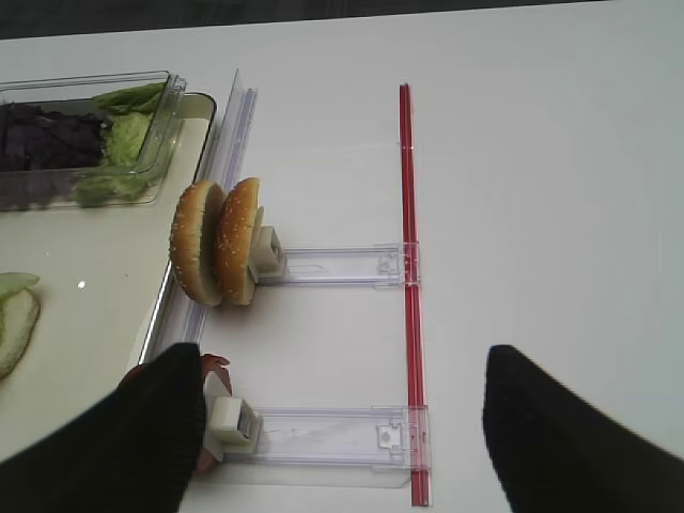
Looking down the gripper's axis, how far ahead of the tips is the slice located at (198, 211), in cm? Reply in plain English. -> The slice located at (198, 211) is 22.2 centimetres ahead.
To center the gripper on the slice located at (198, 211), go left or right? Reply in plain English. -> I'd say left.
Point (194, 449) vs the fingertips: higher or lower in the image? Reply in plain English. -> In the image, point (194, 449) appears lower than the fingertips.
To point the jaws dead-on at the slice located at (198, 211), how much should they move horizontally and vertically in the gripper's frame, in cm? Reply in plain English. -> It's 9.3 centimetres left and 3.2 centimetres down in the gripper's frame.
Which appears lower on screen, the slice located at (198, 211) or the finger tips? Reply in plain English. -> In the image, the finger tips appear lower than the slice located at (198, 211).
